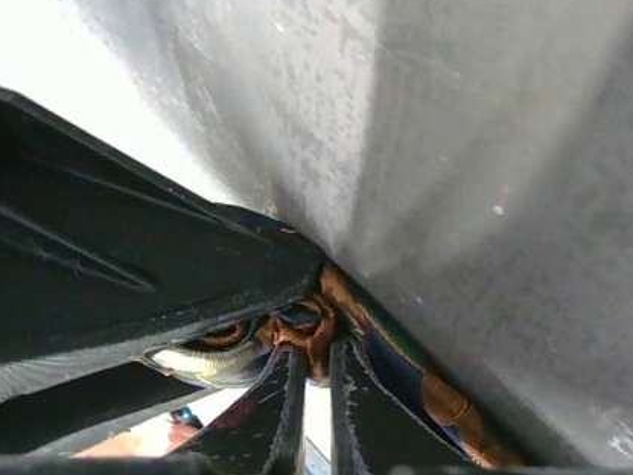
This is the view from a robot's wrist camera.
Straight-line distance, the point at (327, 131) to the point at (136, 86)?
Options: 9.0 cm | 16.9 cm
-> 9.0 cm
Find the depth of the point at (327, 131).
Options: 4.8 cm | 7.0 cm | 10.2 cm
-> 10.2 cm
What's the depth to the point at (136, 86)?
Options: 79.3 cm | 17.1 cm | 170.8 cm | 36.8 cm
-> 17.1 cm
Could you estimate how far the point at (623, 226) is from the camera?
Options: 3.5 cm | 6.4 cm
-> 6.4 cm
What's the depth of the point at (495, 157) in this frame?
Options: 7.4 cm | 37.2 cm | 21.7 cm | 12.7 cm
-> 7.4 cm
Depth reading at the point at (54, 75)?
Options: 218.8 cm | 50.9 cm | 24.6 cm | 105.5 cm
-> 24.6 cm
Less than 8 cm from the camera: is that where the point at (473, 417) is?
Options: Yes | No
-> No
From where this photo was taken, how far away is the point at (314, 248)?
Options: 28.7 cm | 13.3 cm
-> 13.3 cm
